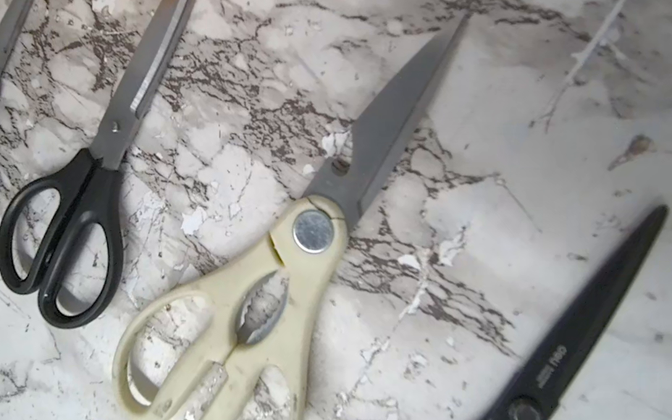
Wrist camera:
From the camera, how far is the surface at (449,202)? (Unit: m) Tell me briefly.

It's 0.183m away.

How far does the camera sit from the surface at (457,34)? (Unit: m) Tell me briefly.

Somewhere near 0.176m.

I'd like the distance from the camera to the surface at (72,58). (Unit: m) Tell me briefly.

I'd say 0.197m.

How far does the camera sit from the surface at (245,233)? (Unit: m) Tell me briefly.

I'd estimate 0.193m.

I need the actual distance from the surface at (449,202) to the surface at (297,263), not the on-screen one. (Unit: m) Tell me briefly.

Just about 0.056m.

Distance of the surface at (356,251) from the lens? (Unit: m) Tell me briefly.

I'd say 0.189m.

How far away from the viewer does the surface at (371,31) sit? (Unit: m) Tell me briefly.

Roughly 0.182m.

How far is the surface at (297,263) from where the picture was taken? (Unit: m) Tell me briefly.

Roughly 0.180m from the viewpoint.

